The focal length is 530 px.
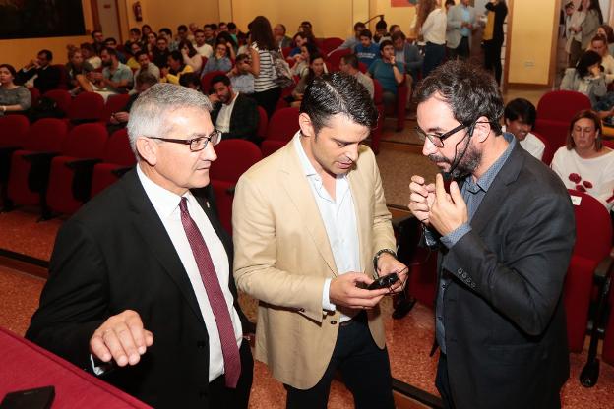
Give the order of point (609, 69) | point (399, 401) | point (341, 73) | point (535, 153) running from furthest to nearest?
point (609, 69) → point (535, 153) → point (399, 401) → point (341, 73)

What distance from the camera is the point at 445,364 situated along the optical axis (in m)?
1.84

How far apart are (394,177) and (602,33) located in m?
3.42

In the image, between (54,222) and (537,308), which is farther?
(54,222)

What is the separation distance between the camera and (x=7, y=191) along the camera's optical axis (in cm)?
550

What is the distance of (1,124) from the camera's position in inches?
234

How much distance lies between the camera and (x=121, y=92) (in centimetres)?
843

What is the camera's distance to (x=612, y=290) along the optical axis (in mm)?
2650

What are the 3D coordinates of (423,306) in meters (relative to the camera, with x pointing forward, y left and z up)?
(3.53, -0.77, -0.67)

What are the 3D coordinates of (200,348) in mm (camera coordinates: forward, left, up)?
(1569, 314, -424)

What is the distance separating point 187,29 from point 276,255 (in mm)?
13069

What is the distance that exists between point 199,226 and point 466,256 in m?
0.82

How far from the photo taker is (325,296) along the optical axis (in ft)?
5.36

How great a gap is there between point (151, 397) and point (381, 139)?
18.8ft

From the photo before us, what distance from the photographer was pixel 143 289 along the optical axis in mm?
1451

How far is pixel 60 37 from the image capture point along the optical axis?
13164mm

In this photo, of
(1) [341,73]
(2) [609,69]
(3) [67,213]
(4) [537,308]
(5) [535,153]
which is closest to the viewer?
(4) [537,308]

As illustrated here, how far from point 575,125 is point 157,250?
333 cm

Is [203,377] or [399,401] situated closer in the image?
[203,377]

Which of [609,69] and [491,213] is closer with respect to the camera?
[491,213]

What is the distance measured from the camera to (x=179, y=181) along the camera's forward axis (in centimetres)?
156

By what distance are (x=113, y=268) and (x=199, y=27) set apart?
14222 millimetres

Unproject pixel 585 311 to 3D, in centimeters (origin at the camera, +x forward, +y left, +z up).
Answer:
(269, -141, -54)
